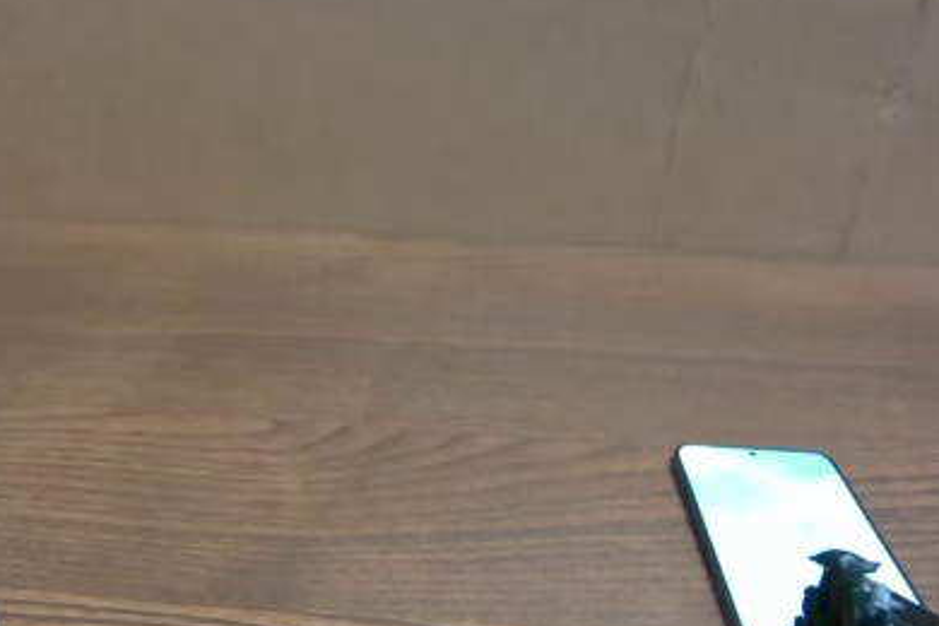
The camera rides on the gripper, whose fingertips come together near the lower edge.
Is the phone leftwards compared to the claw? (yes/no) No
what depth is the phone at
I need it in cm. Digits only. 34.9
